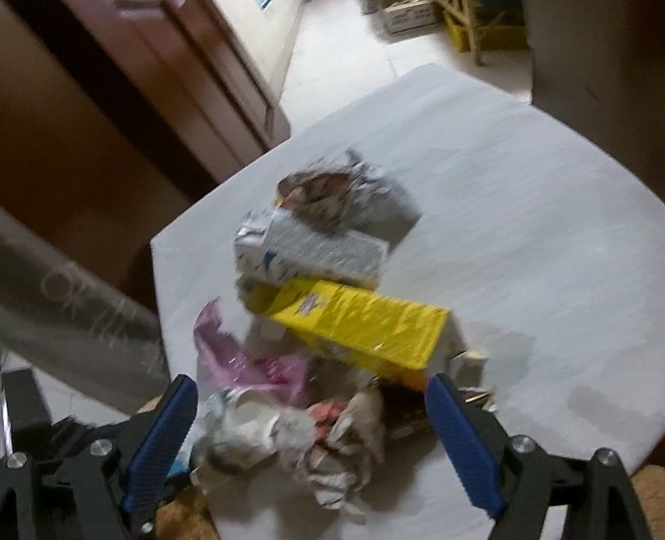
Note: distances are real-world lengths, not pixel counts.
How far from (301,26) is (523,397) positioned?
314.0 centimetres

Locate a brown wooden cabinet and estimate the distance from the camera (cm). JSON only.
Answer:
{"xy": [127, 59], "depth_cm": 38.7}

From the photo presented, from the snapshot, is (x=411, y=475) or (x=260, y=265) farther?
(x=260, y=265)

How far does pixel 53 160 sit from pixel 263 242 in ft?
1.148

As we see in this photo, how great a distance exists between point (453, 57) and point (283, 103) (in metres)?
0.877

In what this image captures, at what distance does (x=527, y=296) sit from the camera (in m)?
0.228

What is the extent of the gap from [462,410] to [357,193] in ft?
0.703

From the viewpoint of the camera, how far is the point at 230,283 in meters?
0.341

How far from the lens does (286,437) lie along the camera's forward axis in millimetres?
177

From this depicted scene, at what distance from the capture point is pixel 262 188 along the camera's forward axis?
1.326ft

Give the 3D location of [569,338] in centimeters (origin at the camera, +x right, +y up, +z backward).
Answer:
(17.9, -4.7, -19.9)

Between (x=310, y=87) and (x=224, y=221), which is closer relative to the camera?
(x=224, y=221)

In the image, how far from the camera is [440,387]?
107mm

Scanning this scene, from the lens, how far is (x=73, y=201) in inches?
12.99

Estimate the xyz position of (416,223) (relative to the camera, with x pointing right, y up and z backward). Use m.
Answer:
(0.077, 0.043, -0.299)

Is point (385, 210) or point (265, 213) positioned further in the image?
point (385, 210)

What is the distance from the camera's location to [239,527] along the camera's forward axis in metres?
0.202

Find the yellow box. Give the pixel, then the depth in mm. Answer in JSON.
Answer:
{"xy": [364, 323], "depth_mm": 185}

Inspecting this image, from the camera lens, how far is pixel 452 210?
0.293 metres
